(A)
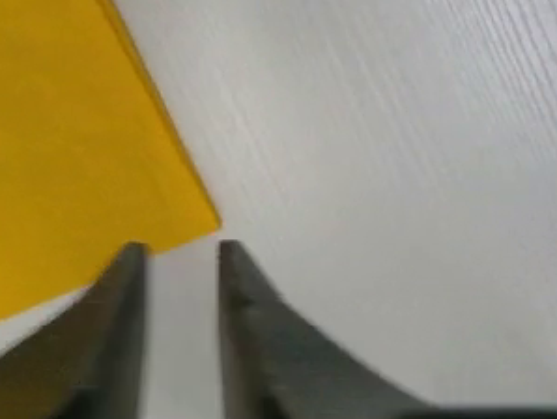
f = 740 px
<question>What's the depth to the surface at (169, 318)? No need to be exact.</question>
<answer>about 336 mm</answer>
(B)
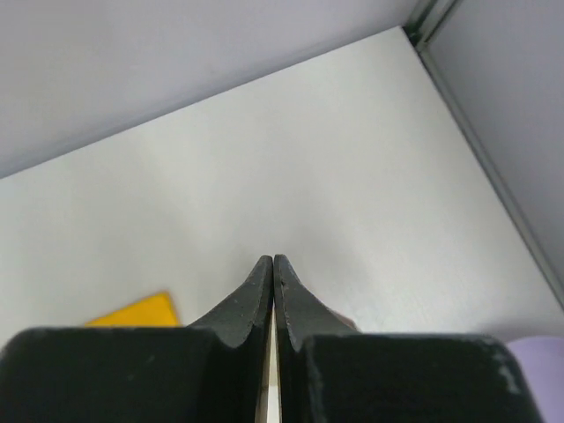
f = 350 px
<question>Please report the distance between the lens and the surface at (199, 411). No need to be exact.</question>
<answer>about 30 mm</answer>
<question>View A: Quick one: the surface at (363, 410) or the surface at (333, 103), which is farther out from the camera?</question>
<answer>the surface at (333, 103)</answer>
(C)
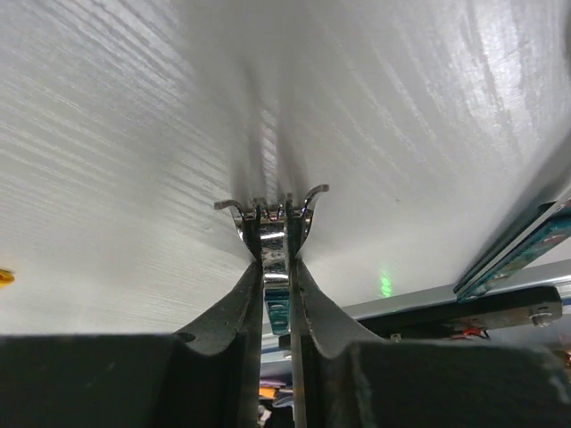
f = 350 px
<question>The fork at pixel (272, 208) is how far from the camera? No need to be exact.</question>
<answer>about 103 mm</answer>
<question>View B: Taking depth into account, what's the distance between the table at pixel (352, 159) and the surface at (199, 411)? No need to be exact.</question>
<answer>about 339 mm</answer>
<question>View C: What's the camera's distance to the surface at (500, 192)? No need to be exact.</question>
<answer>about 105 mm</answer>
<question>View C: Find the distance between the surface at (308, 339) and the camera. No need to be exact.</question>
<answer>about 69 mm</answer>
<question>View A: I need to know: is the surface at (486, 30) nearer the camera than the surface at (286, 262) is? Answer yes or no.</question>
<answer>yes</answer>
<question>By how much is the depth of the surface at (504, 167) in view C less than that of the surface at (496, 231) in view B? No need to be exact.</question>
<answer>257 mm</answer>
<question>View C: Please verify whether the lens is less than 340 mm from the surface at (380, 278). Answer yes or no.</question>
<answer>yes</answer>
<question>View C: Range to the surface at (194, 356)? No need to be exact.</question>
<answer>about 41 mm</answer>
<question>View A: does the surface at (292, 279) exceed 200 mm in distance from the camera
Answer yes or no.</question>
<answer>yes</answer>
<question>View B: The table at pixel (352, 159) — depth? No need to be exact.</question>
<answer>about 352 mm</answer>
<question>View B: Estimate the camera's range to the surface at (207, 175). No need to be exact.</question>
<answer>about 337 mm</answer>
